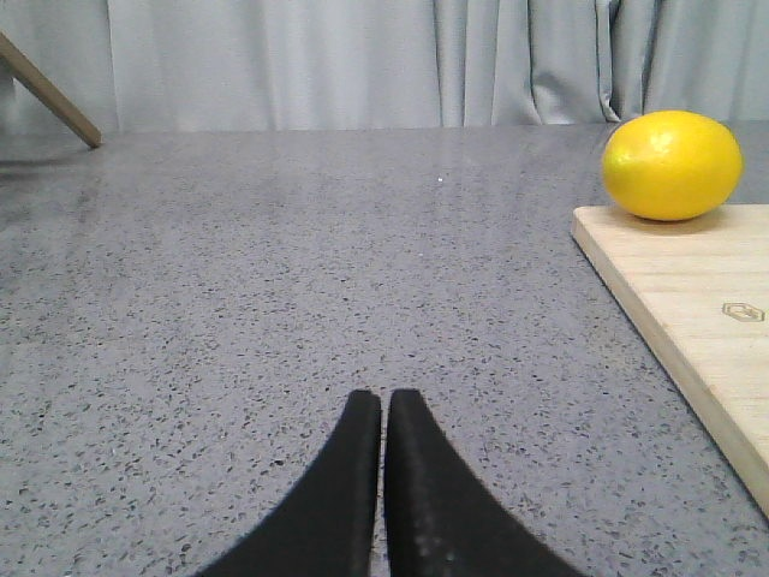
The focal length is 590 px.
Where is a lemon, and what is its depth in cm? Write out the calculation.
Pixel: (672, 165)
Edges: (672, 111), (672, 220)
Span in pixels = 220 − 111 = 109 px
True span ≈ 6.3 cm
Distance = focal length × true span ÷ span in pixels = 590 × 6.3 ÷ 109 = 34.1 cm
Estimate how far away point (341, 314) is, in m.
0.313
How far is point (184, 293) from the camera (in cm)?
33.8
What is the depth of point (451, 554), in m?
0.063
